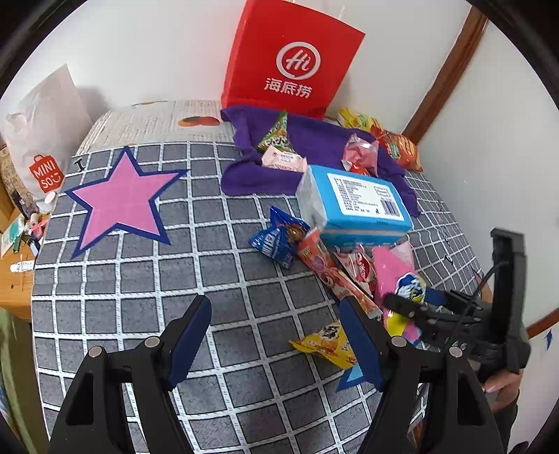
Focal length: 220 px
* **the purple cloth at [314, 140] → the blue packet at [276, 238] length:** 28.7 cm
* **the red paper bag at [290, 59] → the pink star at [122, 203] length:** 36.3 cm
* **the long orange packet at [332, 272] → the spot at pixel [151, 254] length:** 19.0 cm
